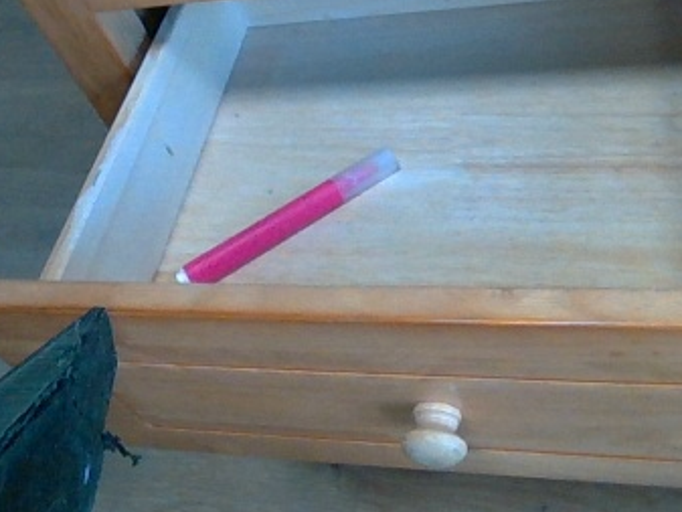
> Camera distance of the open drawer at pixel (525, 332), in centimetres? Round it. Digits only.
25
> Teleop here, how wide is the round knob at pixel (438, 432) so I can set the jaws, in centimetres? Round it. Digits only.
2
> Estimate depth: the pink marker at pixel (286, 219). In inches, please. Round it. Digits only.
17
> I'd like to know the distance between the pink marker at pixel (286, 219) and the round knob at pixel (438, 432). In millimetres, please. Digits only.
161
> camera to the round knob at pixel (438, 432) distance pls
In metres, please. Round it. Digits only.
0.29
